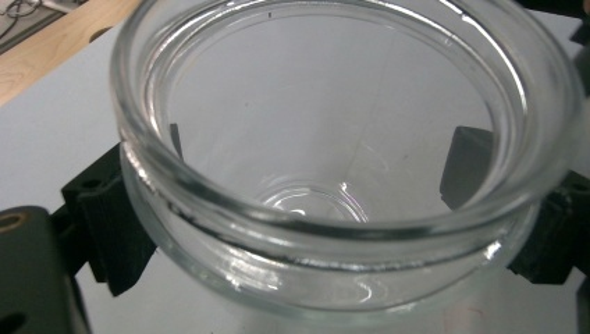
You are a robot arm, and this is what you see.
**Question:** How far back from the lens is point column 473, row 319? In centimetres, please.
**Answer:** 18.3 centimetres.

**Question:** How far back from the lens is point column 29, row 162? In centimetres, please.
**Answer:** 23.3 centimetres.

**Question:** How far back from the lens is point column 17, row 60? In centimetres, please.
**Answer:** 32.4 centimetres.

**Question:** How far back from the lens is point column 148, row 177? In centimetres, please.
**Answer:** 7.1 centimetres.

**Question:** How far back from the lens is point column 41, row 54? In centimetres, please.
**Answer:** 33.2 centimetres.

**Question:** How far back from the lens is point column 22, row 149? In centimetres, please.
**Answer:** 23.9 centimetres.

